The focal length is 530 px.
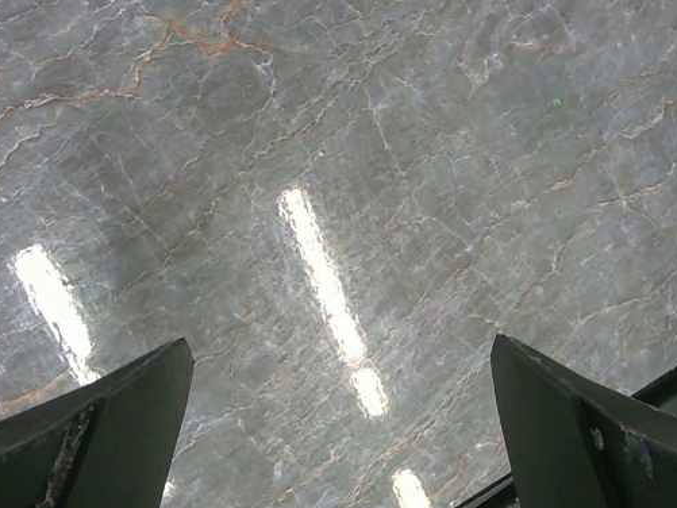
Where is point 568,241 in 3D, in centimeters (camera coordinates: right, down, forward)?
(14.6, -0.8, 33.5)

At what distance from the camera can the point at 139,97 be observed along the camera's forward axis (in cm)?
24.2

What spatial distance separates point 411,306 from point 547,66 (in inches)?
6.43

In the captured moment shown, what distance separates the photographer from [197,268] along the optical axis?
258 mm

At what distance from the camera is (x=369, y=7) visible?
275 millimetres

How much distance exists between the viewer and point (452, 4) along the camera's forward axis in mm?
290

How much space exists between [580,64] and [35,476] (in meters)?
0.35

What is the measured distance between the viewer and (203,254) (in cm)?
25.8

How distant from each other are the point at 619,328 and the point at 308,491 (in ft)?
0.78

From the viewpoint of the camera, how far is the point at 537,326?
334 mm

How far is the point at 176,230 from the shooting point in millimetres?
253

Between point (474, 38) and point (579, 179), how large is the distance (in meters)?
0.11

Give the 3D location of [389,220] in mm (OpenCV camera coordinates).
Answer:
(28, -18, 290)

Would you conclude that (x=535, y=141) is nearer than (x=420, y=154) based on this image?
No

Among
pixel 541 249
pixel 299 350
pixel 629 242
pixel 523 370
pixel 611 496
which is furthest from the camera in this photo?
pixel 629 242

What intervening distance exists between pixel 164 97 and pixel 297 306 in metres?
0.12

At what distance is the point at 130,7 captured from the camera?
0.778 feet

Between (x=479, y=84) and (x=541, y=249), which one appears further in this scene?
(x=541, y=249)

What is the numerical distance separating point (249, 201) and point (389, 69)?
0.10 meters

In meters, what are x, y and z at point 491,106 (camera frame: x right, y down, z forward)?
(0.087, -0.084, 0.305)

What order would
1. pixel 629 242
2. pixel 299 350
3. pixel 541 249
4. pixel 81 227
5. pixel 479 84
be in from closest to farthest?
pixel 81 227 → pixel 299 350 → pixel 479 84 → pixel 541 249 → pixel 629 242

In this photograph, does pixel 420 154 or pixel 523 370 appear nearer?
pixel 523 370

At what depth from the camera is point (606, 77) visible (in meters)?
0.33
